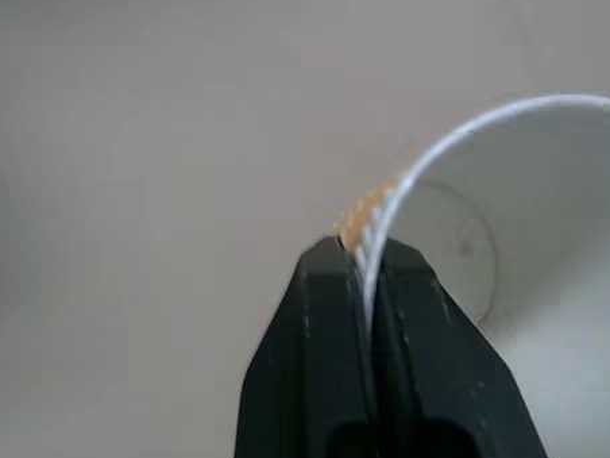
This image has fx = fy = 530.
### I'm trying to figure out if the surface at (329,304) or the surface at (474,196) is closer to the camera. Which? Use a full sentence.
Comparing the surface at (329,304) and the surface at (474,196), the smaller distance from the camera belongs to the surface at (329,304).

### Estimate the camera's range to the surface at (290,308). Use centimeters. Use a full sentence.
From the lens, the surface at (290,308) is about 7.1 centimeters away.

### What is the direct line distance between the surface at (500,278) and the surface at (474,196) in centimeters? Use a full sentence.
Measured point to point, the surface at (500,278) and the surface at (474,196) are 2.5 centimeters apart.

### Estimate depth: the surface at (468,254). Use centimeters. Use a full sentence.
The z-distance from the camera to the surface at (468,254) is 15.1 centimeters.

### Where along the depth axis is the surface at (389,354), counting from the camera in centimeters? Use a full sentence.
The range from the camera to the surface at (389,354) is 6.6 centimeters.

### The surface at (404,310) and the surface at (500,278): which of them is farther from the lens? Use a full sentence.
For the surface at (404,310) versus the surface at (500,278), the deeper object is the surface at (500,278).

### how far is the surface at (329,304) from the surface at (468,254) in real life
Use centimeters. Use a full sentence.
A string stretched from the surface at (468,254) to the surface at (329,304) would measure 9.1 centimeters.

